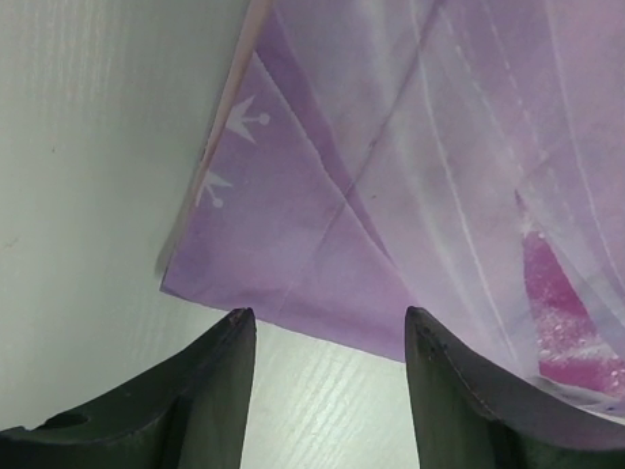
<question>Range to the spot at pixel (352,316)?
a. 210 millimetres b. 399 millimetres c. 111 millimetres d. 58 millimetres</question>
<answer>a. 210 millimetres</answer>
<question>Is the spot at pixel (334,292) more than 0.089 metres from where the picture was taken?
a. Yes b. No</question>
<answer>a. Yes</answer>
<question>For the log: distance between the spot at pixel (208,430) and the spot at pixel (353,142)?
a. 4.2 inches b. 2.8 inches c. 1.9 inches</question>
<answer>a. 4.2 inches</answer>
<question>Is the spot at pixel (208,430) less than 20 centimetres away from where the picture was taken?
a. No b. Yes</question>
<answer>b. Yes</answer>
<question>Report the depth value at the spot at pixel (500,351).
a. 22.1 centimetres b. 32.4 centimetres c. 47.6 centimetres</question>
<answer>a. 22.1 centimetres</answer>
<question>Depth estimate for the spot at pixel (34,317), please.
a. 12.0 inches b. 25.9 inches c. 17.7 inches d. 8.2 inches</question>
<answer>d. 8.2 inches</answer>
